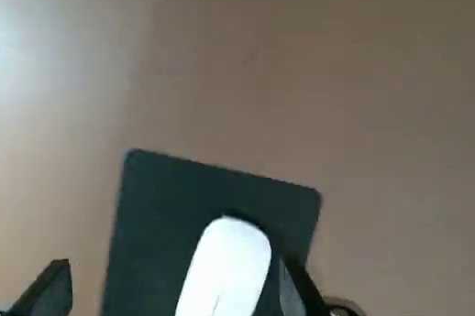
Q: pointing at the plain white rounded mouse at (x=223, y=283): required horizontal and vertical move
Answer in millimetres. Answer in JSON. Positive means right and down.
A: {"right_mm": 27, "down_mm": 68}
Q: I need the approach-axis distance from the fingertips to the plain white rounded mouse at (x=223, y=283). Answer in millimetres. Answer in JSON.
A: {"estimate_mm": 101}
